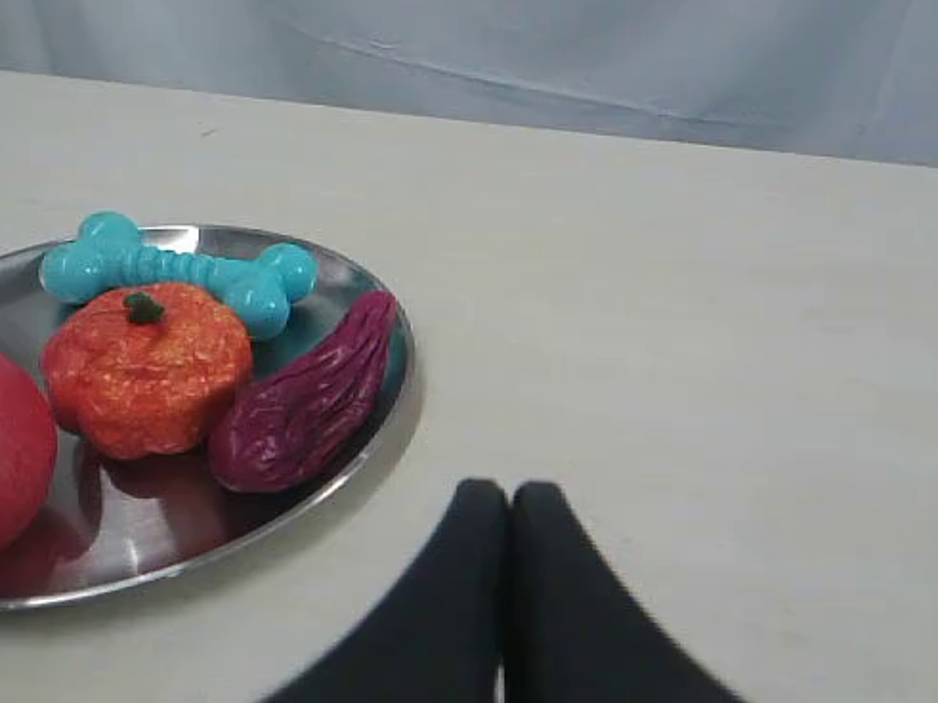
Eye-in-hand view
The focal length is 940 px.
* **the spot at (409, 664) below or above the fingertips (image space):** below
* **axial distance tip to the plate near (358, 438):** 25 centimetres
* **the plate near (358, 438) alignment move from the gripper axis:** 5 centimetres left, 11 centimetres down
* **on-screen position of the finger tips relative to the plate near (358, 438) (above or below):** below
